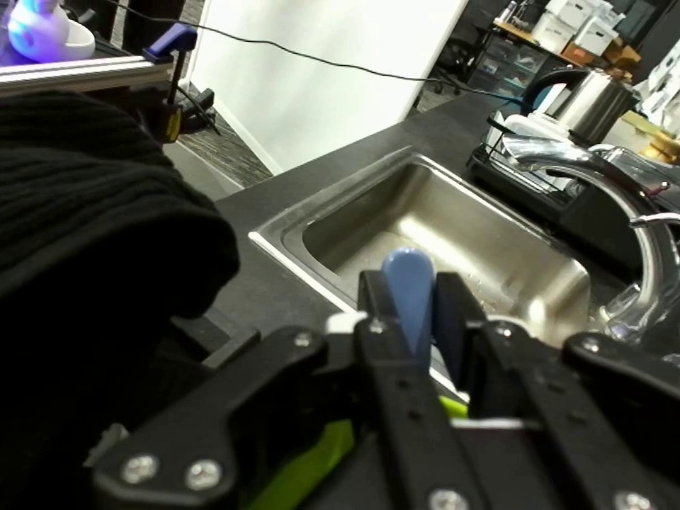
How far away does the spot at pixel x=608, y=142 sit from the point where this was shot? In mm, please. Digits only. 1402
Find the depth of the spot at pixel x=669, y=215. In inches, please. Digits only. 18.2
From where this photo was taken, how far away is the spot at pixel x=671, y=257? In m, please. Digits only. 0.622
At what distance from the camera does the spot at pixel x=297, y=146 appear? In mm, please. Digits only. 1992
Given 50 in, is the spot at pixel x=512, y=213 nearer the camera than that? yep
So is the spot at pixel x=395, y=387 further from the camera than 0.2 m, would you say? nope
